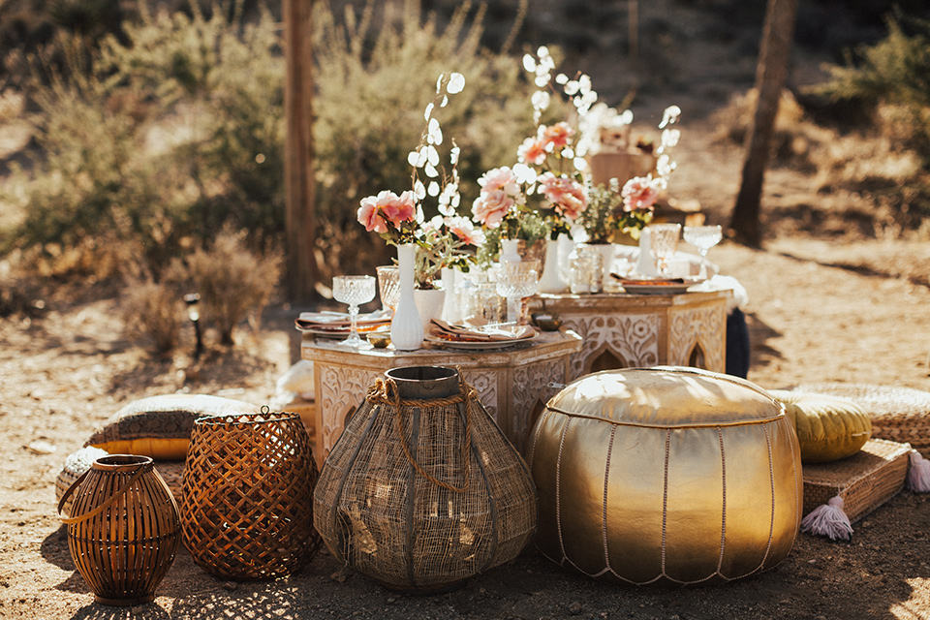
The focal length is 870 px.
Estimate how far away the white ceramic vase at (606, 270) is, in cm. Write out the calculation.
Endpoints: (595, 244), (609, 291)
Physical size ≈ 26.2 cm
Apparent size = sqrt((609 - 595)^2 + (291 - 244)^2) = 49 px
Distance from the camera = focal length * physical size / apparent size = 870 * 26.2 / 49 = 465.2 cm
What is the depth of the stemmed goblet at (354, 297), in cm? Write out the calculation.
Endpoints: (354, 275), (354, 347)
Physical size ≈ 28.8 cm
Apparent size = 347 - 275 = 72 px
Distance from the camera = focal length * physical size / apparent size = 870 * 28.8 / 72 = 348.0 cm
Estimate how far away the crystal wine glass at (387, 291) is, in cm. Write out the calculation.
Endpoints: (390, 265), (393, 310)
Physical size ≈ 18.5 cm
Apparent size = sqrt((393 - 390)^2 + (310 - 265)^2) = 45 px
Distance from the camera = focal length * physical size / apparent size = 870 * 18.5 / 45 = 357.7 cm
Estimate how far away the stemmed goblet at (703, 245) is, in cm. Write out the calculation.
Endpoints: (703, 225), (703, 271)
Physical size ≈ 24.5 cm
Apparent size = 271 - 225 = 46 px
Distance from the camera = focal length * physical size / apparent size = 870 * 24.5 / 46 = 463.4 cm
